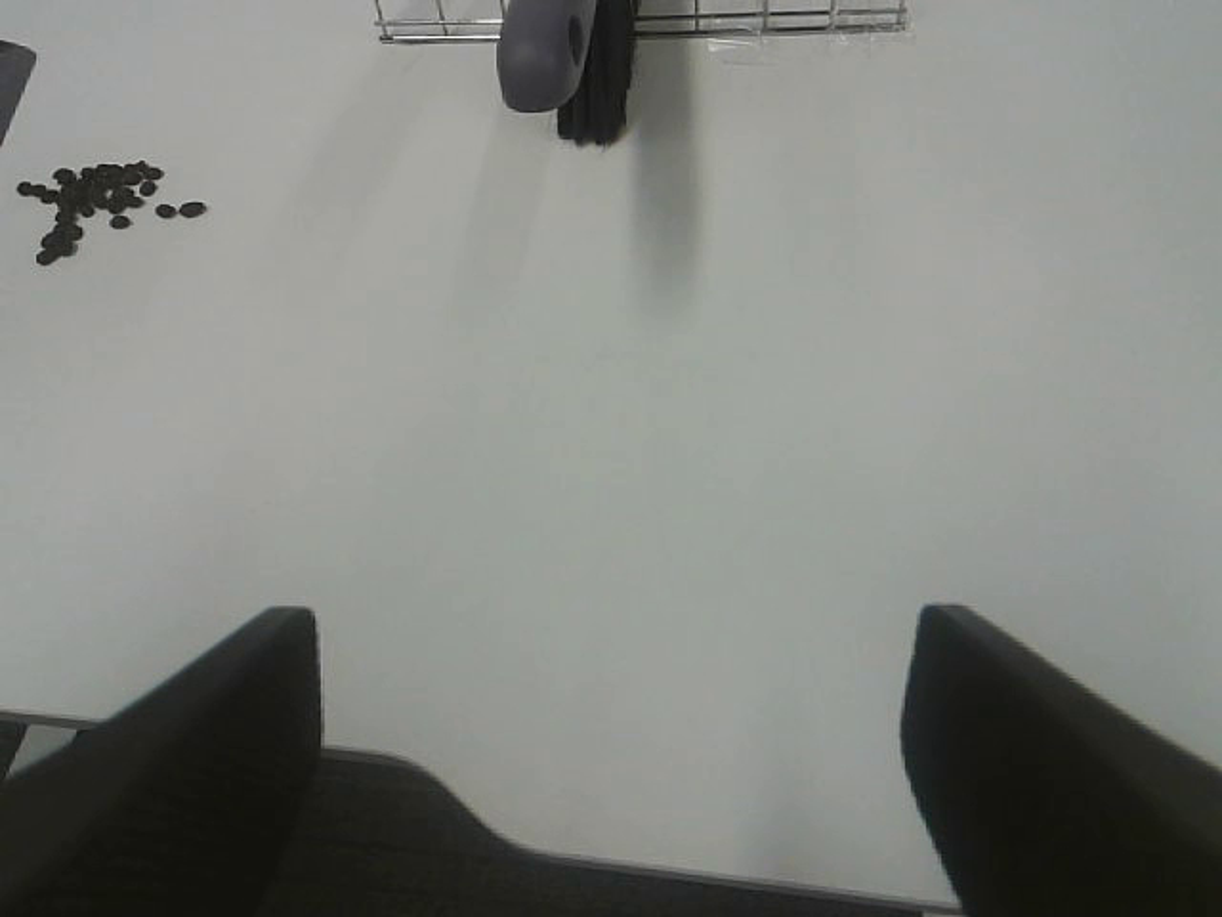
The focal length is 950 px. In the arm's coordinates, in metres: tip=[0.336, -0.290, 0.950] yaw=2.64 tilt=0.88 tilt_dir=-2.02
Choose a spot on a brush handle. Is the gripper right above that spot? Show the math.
Brush handle: pixel (545, 33)
Where the gripper would land: (641, 856)
Offset right in the image: about -0.024 m
Offset up in the image: about 0.252 m
Image right, in the arm's axes = (cos(yaw), sin(yaw)) = (cos(2.64), sin(2.64)) = (-0.877, 0.481)
Image up, in the arm's axes = (-sin(yaw), cos(yaw)) = (-0.481, -0.877)
Move = offset right * image right + offset up * image up = -0.024 * (-0.877, 0.481) + 0.252 * (-0.481, -0.877) = (-0.100, -0.233) m
Goal = tip + move = (0.336, -0.290) + (-0.100, -0.233) = (0.236, -0.523) m
Distance to move = sqrt((-0.100)^2 + (-0.233)^2) = 0.254 m
Lined up (within 0.02 m)? 0.254 >= 0.02, so no
